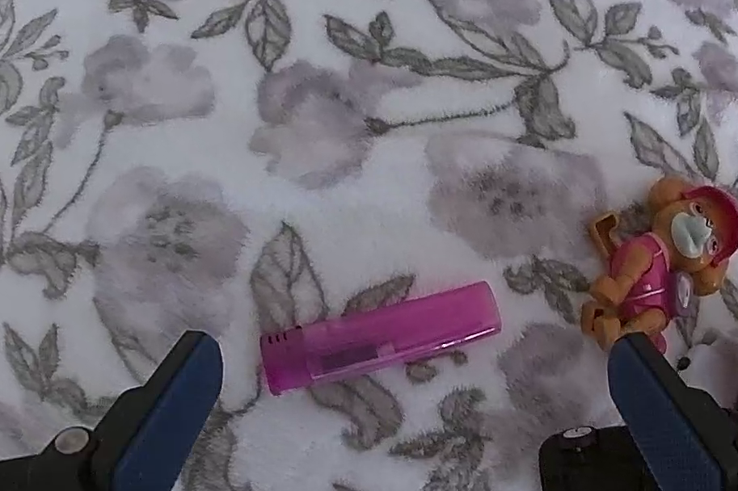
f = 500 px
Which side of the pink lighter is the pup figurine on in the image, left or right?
Right
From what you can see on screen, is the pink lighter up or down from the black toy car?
Up
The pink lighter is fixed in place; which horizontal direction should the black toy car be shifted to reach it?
Left
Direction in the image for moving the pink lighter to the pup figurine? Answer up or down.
Up
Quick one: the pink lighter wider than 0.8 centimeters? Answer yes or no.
Yes
